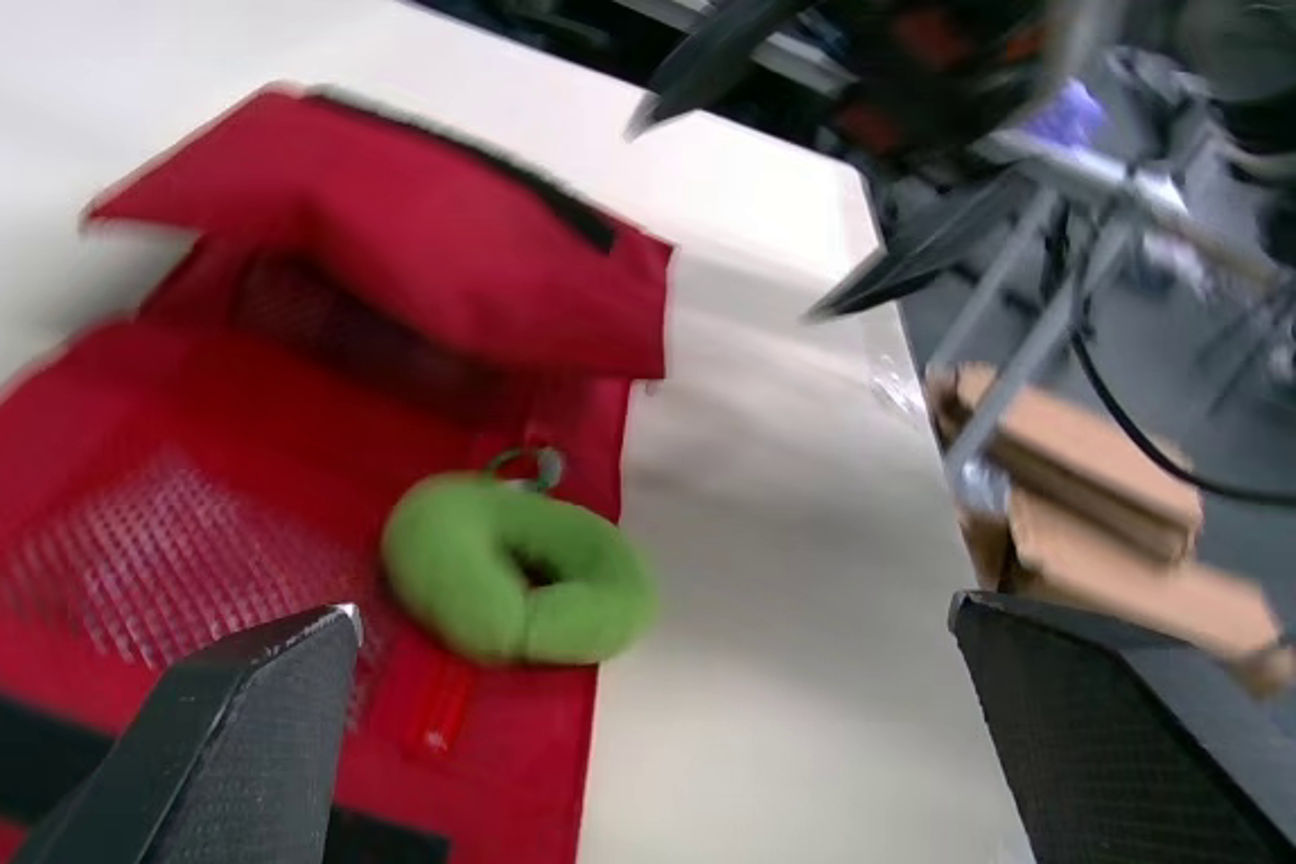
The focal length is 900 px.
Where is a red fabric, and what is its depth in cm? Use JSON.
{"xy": [450, 247], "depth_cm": 25.7}
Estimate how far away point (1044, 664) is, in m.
0.085
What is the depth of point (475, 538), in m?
0.223
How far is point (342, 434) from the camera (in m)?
0.257
